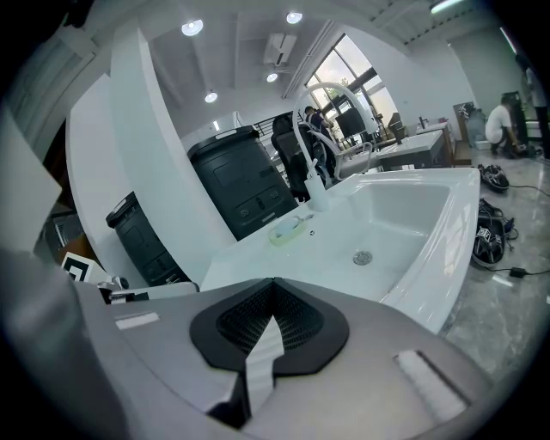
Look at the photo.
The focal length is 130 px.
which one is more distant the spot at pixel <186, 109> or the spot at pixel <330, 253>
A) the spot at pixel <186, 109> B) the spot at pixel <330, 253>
A
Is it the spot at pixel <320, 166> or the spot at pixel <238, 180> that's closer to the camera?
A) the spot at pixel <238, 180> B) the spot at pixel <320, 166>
A
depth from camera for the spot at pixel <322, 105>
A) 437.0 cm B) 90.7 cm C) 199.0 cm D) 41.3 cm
A
